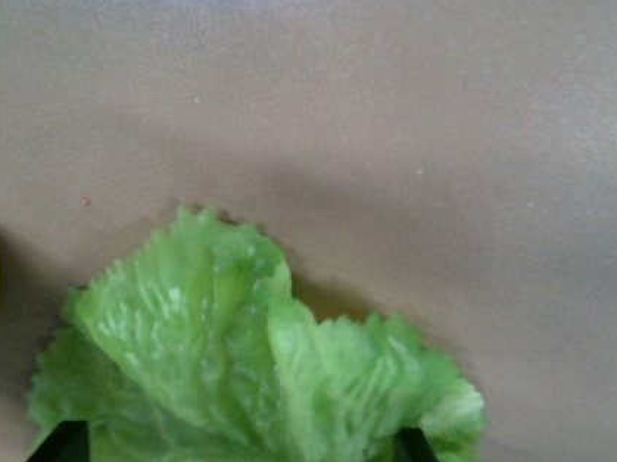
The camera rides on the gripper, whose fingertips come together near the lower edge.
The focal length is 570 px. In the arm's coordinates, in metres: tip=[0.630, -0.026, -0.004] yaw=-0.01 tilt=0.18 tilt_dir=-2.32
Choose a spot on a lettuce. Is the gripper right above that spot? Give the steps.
Lettuce: at (251, 424)
Spot straight below the gripper: (246, 442)
Gap right in the picture ≈ 0.006 m
Gap up in the picture ≈ 0.020 m
Picture right, in the arm's axes = (cos(yaw), sin(yaw)) = (cos(-0.01), sin(-0.01)) = (1.000, -0.010)
Picture up, in the arm's axes = (-sin(yaw), cos(yaw)) = (0.010, 1.000)
Move = gap right × picture right + gap up × picture up = 0.006 × (1.000, -0.010) + 0.020 × (0.010, 1.000) = (0.006, 0.020) m
Target = tip + move = (0.630, -0.026) + (0.006, 0.020) = (0.636, -0.006) m
Distance to move = √(0.006² + 0.020²) = 0.021 m
Lined up (within 0.02 m)? 0.021 ≥ 0.02, so no
